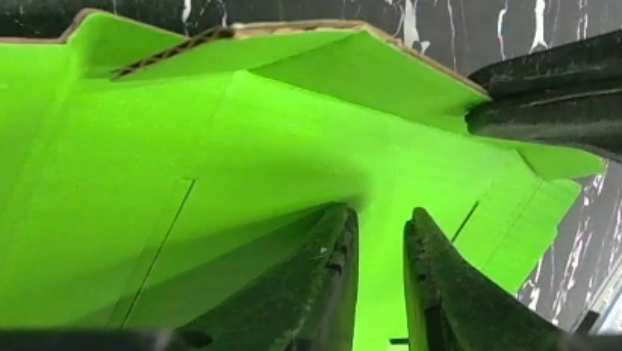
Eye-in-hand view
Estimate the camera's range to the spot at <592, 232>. Roughly 46.2 cm.
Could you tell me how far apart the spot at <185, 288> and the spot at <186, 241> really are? Roughly 1.0 cm.
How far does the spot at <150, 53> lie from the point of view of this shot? Roughly 9.6 cm.
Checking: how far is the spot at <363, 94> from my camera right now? Roughly 12.5 cm.
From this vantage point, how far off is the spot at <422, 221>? Roughly 12.8 cm.
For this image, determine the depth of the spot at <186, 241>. Roughly 11.8 cm.
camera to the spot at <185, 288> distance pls Roughly 12.2 cm.
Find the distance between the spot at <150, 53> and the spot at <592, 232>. Roughly 43.6 cm.
